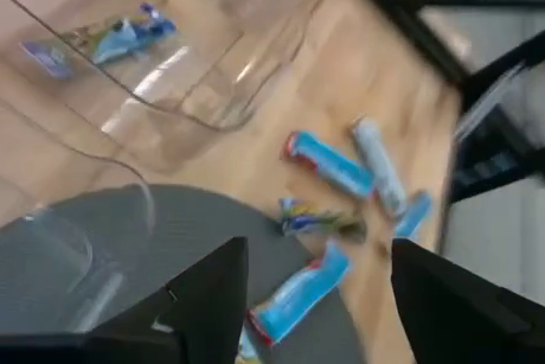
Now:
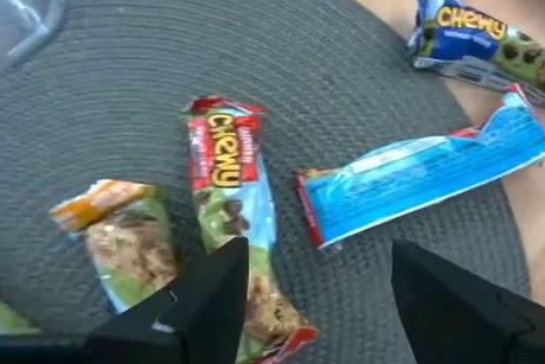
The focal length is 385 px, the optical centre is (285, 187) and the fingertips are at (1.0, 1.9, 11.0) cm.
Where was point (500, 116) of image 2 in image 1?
[328, 254]
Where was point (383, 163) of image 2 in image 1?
[287, 292]
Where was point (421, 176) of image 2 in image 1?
[304, 293]
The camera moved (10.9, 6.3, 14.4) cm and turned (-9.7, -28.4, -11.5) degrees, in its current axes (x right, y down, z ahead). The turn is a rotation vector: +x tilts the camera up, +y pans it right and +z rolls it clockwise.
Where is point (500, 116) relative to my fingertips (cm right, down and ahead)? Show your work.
In image 1: (328, 254)
Lens distortion: small
With the camera's turn undone = (328, 254) rotated by (9.7, 28.4, 11.5) degrees = (537, 224)
Shift in y = 224 - 116 = 108 px
Pixels from centre = 224 - 187 = 37 px
Depth = (focal length × move down - pixels from centre × move ahead) / shift = (385 × 6.3 - 37 × 14.4) / 108 = (2425.5 - 532.8) / 108 = 1892.7 / 108 = 17.5 cm
Right of the camera = (x - centre x) × depth / focal length = (500 - 285) × 17.5 / 385 = 9.8 cm
Down from the camera = (y - centre y) × depth / focal length = (116 - 187) × 17.5 / 385 = -3.2 cm
Offset = (right, down, depth) - fingertips = (9.8, -3.2, 17.5) - (1.0, 1.9, 11.0) = (8.8, -5.1, 6.5) cm
Would closing now pinch that exact spot? no
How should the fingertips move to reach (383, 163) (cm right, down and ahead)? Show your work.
In image 1: (287, 292)
Lens distortion: small
With the camera's turn undone = (287, 292) rotated by (9.7, 28.4, 11.5) degrees = (473, 251)
Shift in x = 473 - 383 = 90 px
Pixels from centre = 473 - 285 = 188 px
Depth = (focal length × move right - pixels from centre × move ahead) / shift = (385 × 10.9 - 188 × 14.4) / 90 = (4196.5 - 2707.2) / 90 = 1489.3 / 90 = 16.5 cm
Right of the camera = (x - centre x) × depth / focal length = (383 - 285) × 16.5 / 385 = 4.2 cm
Down from the camera = (y - centre y) × depth / focal length = (163 - 187) × 16.5 / 385 = -1.0 cm
Offset = (right, down, depth) - fingertips = (4.2, -1.0, 16.5) - (1.0, 1.9, 11.0) = (3.2, -2.9, 5.5) cm
Would closing now pinch that exact spot? no
